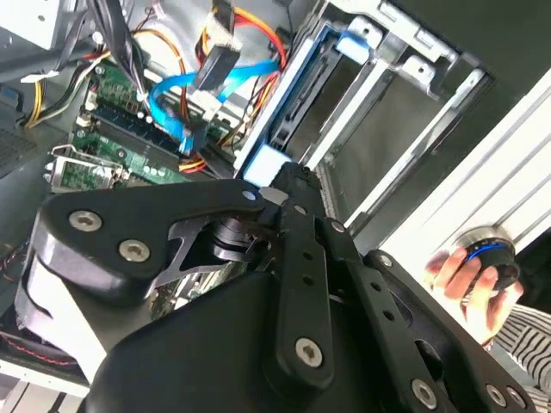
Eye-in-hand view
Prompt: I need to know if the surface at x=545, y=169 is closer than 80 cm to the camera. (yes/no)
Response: Yes.

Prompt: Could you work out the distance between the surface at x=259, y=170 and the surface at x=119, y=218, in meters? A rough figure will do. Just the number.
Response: 0.14

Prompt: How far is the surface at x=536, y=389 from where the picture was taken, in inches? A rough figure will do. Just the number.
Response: 25

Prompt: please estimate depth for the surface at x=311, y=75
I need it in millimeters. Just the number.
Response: 189

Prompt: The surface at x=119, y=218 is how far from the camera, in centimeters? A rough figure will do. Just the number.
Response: 8

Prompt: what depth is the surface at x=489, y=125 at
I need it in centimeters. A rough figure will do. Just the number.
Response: 18

